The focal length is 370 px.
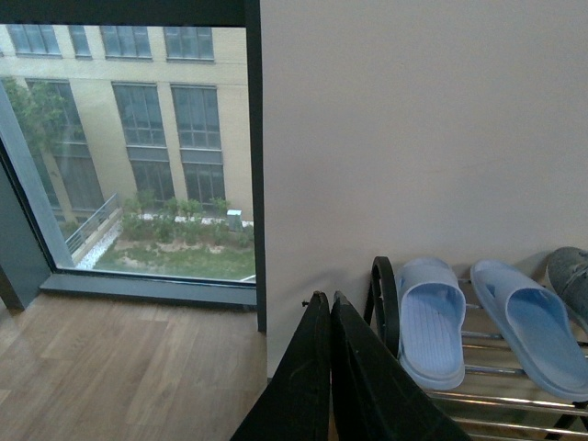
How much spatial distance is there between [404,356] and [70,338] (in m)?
1.054

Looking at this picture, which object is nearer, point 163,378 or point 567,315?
point 567,315

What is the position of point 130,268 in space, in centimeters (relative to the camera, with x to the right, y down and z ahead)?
(-56.8, 15.1, 127.2)

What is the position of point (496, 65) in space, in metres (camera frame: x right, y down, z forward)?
(0.261, -0.206, 0.469)

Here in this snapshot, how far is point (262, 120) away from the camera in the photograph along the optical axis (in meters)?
0.551

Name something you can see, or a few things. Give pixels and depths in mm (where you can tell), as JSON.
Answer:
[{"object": "floor-height window", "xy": [129, 146]}, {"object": "slide", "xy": [432, 321], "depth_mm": 518}]

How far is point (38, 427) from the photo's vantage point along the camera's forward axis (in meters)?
0.886

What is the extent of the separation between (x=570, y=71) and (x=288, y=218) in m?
0.434

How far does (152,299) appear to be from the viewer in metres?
1.227

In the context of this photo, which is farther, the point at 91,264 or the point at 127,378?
the point at 91,264

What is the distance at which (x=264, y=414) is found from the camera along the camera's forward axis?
5.9 cm

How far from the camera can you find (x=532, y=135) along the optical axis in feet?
1.685

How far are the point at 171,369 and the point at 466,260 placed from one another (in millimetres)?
828

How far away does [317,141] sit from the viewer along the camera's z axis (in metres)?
0.542

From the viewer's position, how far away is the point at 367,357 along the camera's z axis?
71 mm

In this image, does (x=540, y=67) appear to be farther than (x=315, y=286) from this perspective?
No

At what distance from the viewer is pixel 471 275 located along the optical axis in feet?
1.953

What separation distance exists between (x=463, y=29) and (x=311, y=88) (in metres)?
0.200
